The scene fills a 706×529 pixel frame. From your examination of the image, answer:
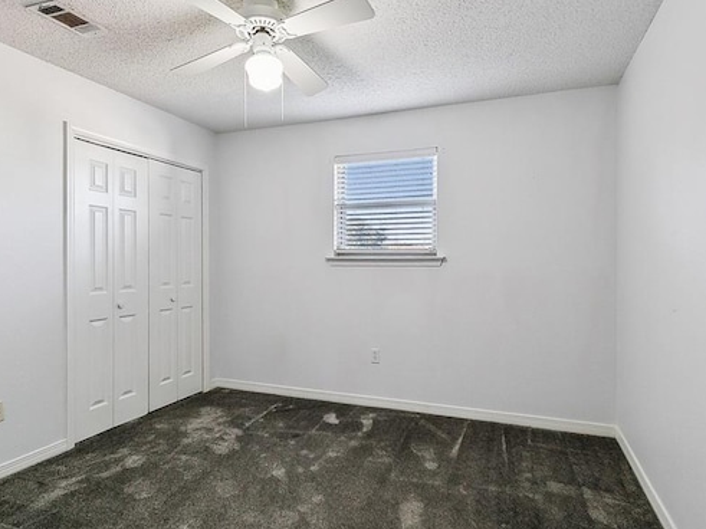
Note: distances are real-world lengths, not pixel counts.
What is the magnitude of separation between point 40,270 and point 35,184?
535mm

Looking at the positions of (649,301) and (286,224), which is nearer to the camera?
(649,301)

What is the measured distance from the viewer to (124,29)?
225 cm

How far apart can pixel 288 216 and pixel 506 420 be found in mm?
2509

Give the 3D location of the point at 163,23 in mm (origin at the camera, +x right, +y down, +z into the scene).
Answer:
(-983, -1248, 2185)

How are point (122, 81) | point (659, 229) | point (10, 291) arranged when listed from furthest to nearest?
point (122, 81)
point (10, 291)
point (659, 229)

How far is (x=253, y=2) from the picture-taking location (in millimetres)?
1872

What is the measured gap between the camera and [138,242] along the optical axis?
3.32m

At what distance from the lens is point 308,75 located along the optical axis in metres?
2.21

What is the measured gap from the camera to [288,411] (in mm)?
3422

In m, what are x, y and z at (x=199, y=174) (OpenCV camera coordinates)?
(-1.45, -0.85, 3.96)

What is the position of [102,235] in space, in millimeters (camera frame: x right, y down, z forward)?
(-1810, -211, 3040)

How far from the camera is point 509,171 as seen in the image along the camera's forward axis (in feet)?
10.3

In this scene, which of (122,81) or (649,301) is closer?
(649,301)

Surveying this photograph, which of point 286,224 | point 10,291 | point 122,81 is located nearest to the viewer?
point 10,291

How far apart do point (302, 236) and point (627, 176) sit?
2510 mm

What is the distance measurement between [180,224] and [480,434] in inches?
119

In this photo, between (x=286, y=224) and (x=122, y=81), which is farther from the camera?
(x=286, y=224)

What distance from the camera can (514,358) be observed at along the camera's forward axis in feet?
10.2

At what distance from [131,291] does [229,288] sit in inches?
37.8

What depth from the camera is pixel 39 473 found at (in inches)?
96.4

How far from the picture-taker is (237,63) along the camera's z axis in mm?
2645

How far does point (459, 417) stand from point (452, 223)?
1.54 metres
